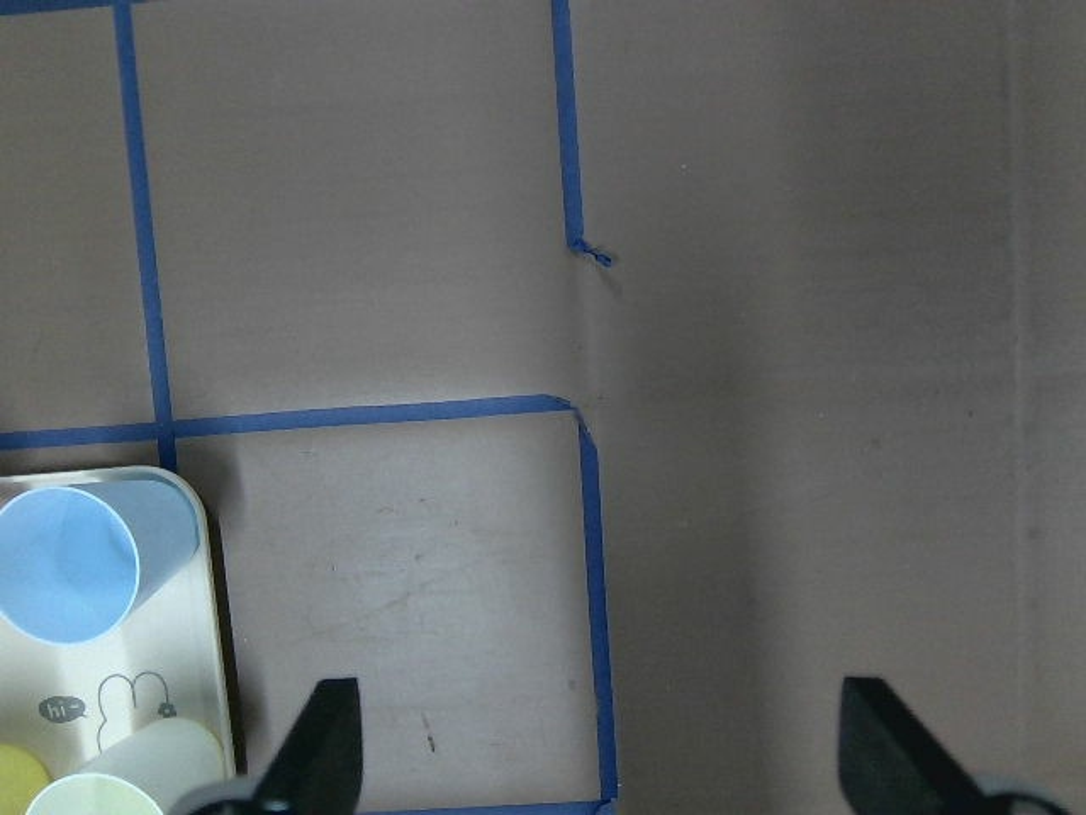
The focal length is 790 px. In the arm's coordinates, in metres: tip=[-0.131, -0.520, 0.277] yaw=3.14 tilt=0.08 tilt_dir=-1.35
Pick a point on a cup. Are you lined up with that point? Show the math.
Cup: at (89, 550)
Going straight down, the gripper lands at: (583, 496)
Gap right in the picture ~ -0.275 m
Gap up in the picture ~ -0.022 m
Picture right, in the arm's axes = (cos(yaw), sin(yaw)) = (cos(3.14), sin(3.14)) = (-1.000, 0.002)
Picture up, in the arm's axes = (-sin(yaw), cos(yaw)) = (-0.002, -1.000)
Move = gap right * picture right + gap up * picture up = -0.275 * (-1.000, 0.002) + (-0.022) * (-0.002, -1.000) = (0.275, 0.021) m
Goal = tip + move = (-0.131, -0.520) + (0.275, 0.021) = (0.144, -0.499) m
Distance to move = sqrt(0.275**2 + 0.021**2) = 0.276 m
Lined up (within 0.02 m)? 0.276 >= 0.02, so no
